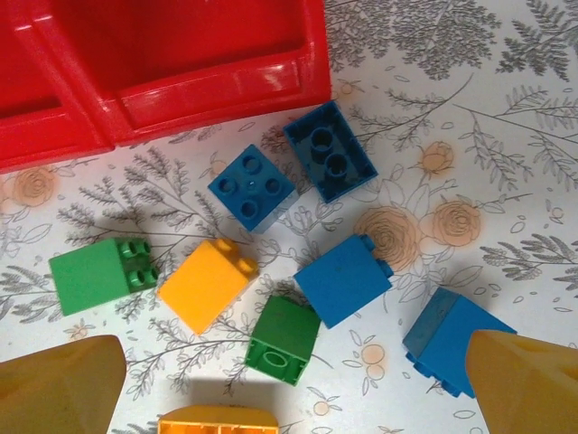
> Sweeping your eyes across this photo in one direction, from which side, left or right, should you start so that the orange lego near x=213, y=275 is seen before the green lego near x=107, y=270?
right
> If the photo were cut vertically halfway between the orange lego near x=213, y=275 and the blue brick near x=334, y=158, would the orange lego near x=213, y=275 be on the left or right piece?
left
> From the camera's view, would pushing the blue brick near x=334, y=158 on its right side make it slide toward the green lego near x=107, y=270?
yes
